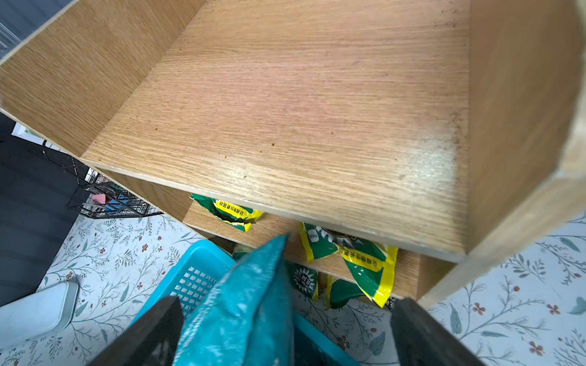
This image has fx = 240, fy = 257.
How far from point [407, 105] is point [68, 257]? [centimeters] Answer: Roughly 81.3 centimeters.
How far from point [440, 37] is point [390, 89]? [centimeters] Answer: Roughly 5.5 centimeters.
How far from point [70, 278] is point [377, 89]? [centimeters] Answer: Roughly 76.3 centimeters.
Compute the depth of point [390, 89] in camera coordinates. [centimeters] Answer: Roughly 15.7 centimeters.
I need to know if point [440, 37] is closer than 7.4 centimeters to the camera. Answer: Nope.
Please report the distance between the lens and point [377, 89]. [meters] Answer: Roughly 0.160 meters.
